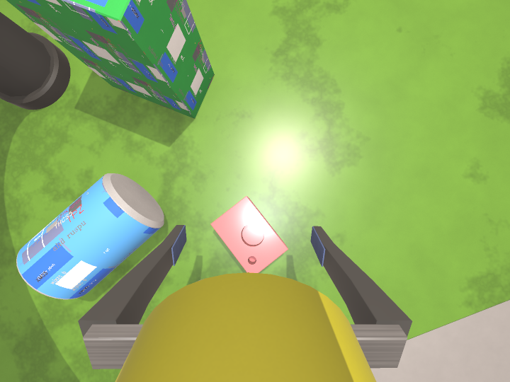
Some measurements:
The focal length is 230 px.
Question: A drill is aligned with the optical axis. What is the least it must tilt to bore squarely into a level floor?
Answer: 6°

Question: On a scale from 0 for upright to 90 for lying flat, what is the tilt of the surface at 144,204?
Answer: 0°

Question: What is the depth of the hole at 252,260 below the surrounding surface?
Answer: 1.4 centimeters

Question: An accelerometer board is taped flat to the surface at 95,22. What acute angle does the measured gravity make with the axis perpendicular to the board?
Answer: 90°

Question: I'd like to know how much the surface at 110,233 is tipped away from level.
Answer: 33°

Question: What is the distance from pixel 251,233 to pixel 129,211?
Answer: 11.6 centimeters

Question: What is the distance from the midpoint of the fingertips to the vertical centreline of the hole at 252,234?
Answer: 0.9 centimeters

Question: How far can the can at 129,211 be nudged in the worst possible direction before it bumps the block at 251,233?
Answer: 5.1 centimeters

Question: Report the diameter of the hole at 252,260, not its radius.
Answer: 0.8 centimeters

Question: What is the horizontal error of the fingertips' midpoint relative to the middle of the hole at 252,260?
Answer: 3.3 centimeters

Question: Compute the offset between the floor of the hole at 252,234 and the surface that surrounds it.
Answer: 1.2 centimeters

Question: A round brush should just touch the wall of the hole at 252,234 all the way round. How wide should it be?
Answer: 2.3 centimeters

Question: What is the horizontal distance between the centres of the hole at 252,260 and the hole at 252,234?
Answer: 2.5 centimeters

